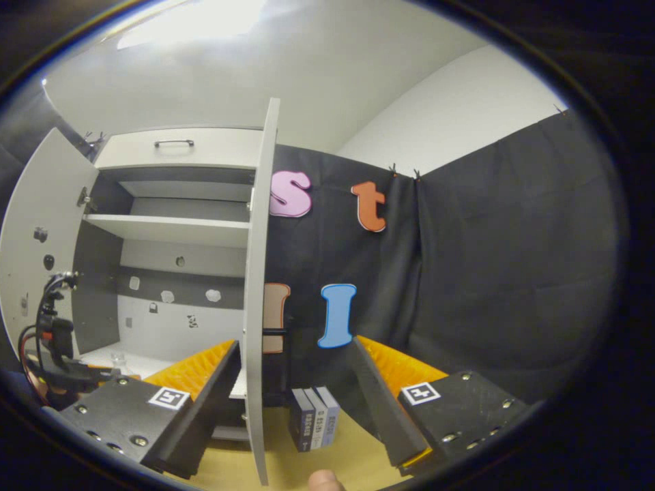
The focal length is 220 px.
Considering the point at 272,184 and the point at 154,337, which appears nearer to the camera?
the point at 154,337

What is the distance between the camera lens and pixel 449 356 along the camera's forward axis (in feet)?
2.434

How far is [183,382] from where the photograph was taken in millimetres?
71

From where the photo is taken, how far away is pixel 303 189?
858mm

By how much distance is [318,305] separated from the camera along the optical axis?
837 mm

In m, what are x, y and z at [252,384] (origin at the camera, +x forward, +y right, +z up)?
(0.160, -0.065, -0.150)

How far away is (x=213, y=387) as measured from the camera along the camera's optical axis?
7.7 cm

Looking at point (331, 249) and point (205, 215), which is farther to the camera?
point (331, 249)

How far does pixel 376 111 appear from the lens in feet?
5.285

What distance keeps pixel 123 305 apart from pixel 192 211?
47.5 centimetres

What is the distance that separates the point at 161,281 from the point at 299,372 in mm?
688

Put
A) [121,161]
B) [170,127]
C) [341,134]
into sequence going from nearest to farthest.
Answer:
[121,161] → [170,127] → [341,134]

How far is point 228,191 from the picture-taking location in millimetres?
593

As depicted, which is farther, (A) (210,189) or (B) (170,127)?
(A) (210,189)

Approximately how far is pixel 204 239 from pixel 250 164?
27.5 cm

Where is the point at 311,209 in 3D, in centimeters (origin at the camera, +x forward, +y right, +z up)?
(86.6, -6.2, 16.3)

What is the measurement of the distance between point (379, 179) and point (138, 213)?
42.96 inches

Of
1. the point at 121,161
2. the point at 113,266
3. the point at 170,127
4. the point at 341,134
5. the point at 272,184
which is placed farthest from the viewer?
the point at 341,134

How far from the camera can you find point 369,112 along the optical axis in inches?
64.32

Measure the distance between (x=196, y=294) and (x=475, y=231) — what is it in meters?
1.127

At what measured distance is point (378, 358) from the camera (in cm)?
11.7

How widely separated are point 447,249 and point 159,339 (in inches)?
49.05

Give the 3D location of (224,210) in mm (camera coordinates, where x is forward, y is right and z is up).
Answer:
(679, -346, 139)
